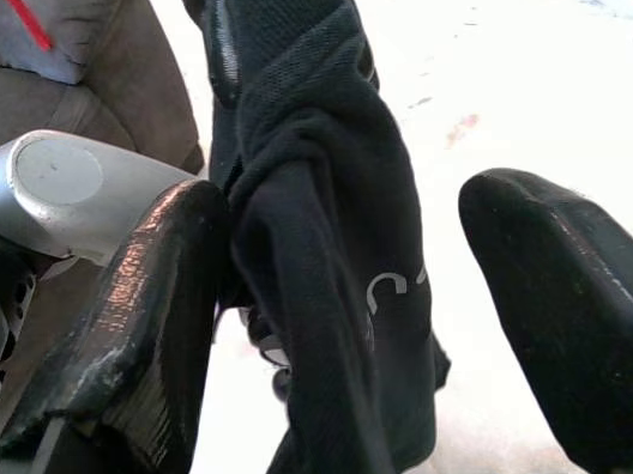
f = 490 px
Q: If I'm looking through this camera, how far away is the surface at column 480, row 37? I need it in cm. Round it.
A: I'd estimate 114 cm.
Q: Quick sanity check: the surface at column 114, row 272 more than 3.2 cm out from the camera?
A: yes
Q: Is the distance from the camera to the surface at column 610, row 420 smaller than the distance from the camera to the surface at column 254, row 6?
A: yes
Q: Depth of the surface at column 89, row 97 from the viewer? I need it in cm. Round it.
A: Estimated at 78 cm.
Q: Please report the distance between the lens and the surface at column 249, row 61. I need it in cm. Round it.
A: Roughly 10 cm from the viewpoint.
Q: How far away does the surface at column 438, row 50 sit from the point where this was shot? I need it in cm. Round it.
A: About 115 cm.
